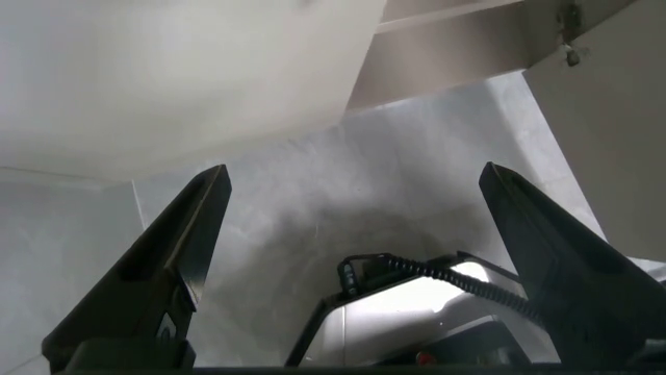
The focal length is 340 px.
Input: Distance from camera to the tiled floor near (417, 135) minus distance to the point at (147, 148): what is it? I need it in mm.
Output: 307
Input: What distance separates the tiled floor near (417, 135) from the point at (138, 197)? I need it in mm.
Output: 609
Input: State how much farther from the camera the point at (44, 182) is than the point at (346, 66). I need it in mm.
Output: 95
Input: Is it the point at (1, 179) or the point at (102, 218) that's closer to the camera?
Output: point at (1, 179)
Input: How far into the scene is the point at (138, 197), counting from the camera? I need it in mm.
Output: 693
